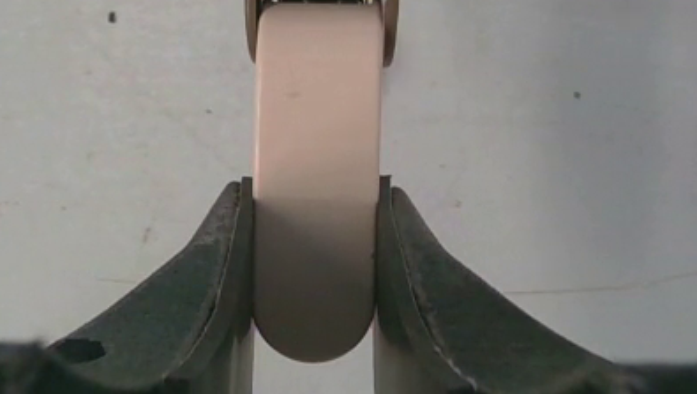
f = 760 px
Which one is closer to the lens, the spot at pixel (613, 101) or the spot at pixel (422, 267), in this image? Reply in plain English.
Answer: The spot at pixel (422, 267) is closer to the camera.
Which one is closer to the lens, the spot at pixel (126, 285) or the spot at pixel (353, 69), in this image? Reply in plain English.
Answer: The spot at pixel (353, 69) is closer to the camera.
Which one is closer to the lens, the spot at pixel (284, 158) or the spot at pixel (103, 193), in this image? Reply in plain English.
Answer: The spot at pixel (284, 158) is closer to the camera.
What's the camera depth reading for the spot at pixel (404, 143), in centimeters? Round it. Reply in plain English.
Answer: Close to 26 cm.
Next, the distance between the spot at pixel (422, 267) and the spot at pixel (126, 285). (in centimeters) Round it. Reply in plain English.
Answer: Roughly 20 cm in a straight line.
